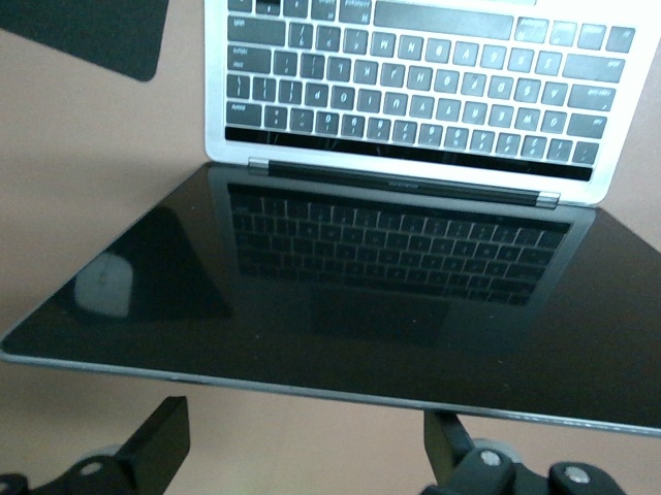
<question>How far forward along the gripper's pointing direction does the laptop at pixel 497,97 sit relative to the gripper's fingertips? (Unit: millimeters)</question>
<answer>129 millimeters.</answer>
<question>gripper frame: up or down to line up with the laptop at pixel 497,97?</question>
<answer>Up.</answer>
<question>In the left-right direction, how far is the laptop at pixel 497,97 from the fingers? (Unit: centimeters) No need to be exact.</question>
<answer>12 centimeters to the right.</answer>
